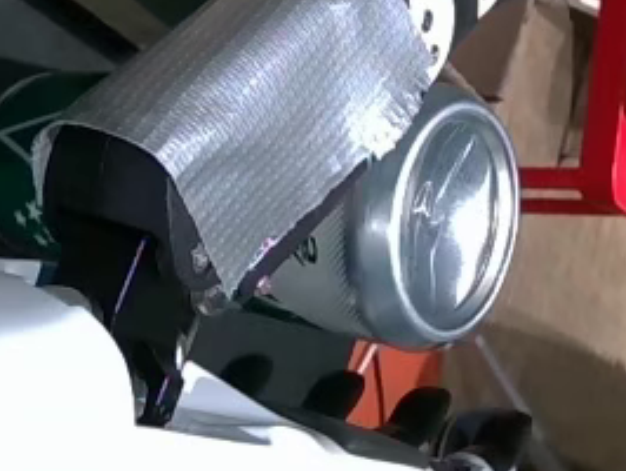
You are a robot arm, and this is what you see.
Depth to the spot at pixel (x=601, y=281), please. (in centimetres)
around 212 centimetres
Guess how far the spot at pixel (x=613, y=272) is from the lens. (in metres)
around 2.17 metres
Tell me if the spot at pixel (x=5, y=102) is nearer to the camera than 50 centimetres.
yep
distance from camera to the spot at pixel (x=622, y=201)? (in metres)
around 1.13 metres
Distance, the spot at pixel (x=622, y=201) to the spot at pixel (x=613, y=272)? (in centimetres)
around 110 centimetres
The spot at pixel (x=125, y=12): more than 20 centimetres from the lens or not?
yep
